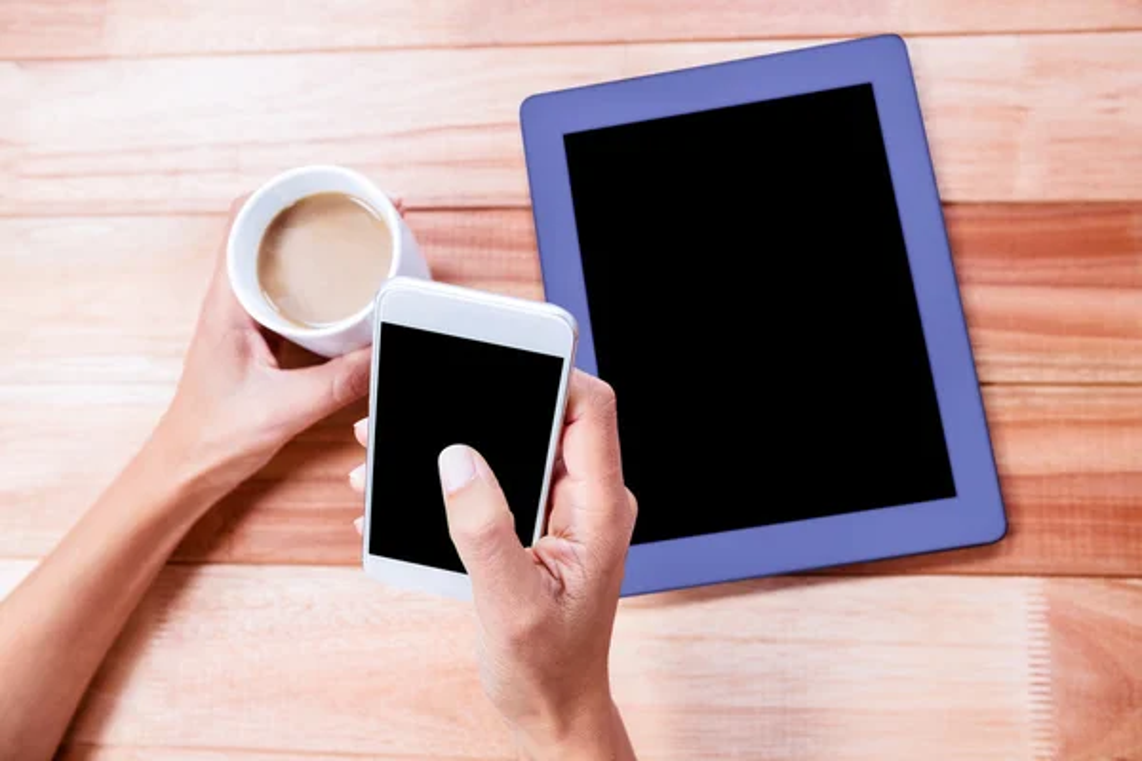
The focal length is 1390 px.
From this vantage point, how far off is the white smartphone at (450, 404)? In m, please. 0.539
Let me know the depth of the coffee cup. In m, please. 0.595
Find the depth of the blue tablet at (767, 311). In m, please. 0.627
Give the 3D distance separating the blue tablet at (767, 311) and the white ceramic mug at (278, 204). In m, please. 0.220
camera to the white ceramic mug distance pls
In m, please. 0.587
